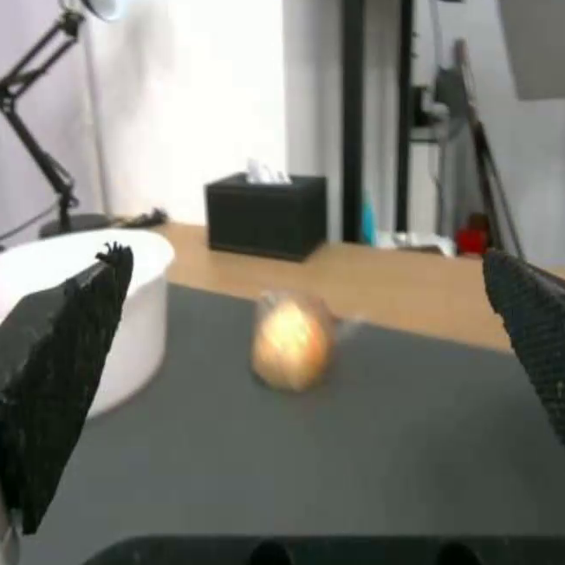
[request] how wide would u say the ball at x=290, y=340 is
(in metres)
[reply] 0.082 m
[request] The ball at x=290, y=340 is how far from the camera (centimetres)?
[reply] 41.5 cm
